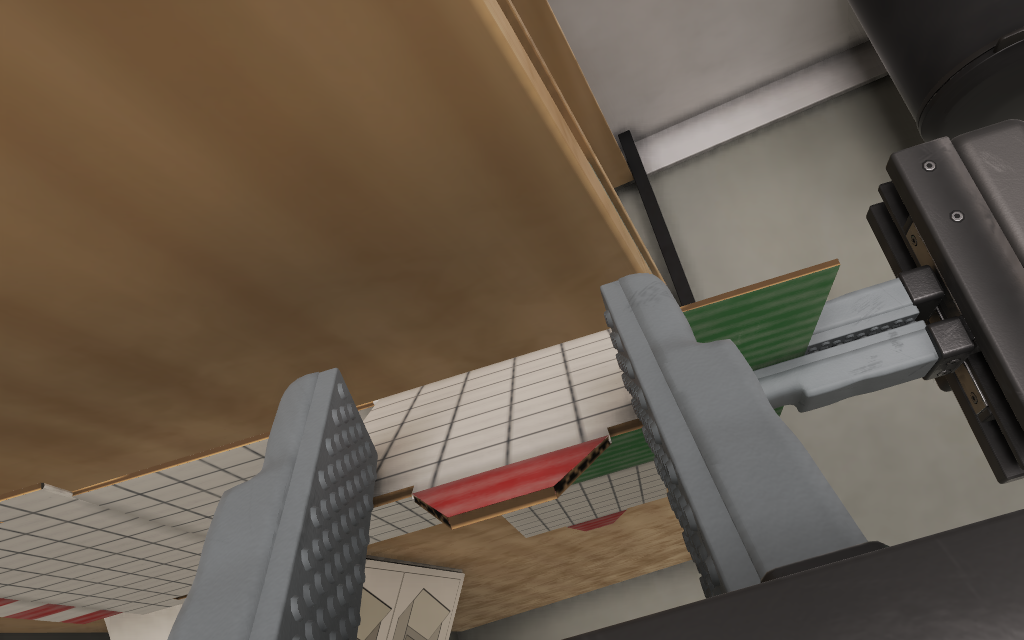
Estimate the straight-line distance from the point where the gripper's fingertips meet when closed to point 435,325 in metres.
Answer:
0.239

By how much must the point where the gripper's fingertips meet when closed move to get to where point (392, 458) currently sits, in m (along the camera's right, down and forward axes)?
(-0.018, 0.018, 0.015)

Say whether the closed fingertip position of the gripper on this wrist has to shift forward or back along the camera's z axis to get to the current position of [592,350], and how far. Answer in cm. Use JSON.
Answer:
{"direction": "forward", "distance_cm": 5.6}

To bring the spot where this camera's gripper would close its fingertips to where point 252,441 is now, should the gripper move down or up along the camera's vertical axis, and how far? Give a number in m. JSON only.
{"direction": "down", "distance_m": 0.024}

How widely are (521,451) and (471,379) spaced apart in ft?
0.249

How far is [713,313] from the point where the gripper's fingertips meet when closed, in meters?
0.103

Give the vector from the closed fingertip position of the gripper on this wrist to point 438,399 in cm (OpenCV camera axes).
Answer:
(-1.3, 1.0, 5.6)

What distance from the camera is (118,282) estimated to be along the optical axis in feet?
0.974

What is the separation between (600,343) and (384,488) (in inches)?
3.22

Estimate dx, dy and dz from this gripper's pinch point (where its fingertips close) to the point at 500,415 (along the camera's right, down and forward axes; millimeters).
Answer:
(3, 10, 22)

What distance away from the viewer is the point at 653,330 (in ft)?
0.415

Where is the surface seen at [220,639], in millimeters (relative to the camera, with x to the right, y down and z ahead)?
(-32, 35, 94)

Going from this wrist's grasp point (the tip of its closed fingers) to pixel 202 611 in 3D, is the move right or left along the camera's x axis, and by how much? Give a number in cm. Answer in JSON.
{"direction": "left", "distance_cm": 3.1}

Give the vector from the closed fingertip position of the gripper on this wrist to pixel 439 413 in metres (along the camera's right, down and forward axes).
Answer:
(-0.011, 0.012, 0.041)

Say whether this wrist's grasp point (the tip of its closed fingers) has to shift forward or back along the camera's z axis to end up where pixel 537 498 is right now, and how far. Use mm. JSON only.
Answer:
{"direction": "back", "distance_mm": 28}

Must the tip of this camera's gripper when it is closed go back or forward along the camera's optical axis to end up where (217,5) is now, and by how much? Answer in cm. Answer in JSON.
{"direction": "forward", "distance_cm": 5.2}

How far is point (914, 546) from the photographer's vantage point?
62 millimetres

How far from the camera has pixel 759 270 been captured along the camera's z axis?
156.4 centimetres

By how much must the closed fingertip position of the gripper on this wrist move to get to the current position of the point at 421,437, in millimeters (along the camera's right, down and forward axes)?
(-14, 15, 24)

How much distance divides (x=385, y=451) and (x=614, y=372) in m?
0.050
